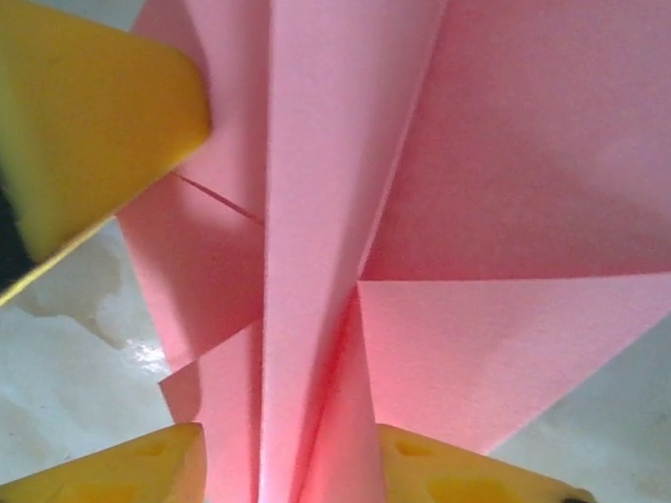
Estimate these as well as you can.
Aligning with the paper at [542, 241]. Lateral correction? Vertical correction? Reply in plain English.
=> Go 4.6 centimeters right and 3.7 centimeters up.
What's the distance to the paper at [542, 241] from the camera position? Reply in plain English.
=> Close to 8.9 centimeters.
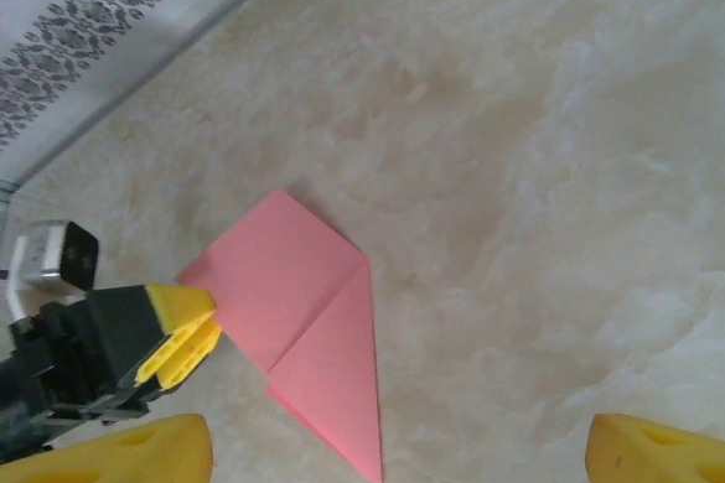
What's the distance to the paper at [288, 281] from the camera position? Reply in plain English.
=> Close to 33.9 centimeters.
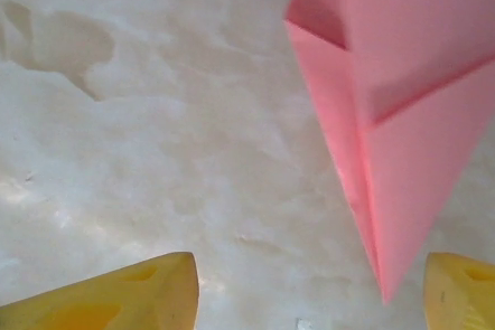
What's the distance to the paper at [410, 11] from the camera position? Reply in plain English.
=> Close to 18.3 centimeters.
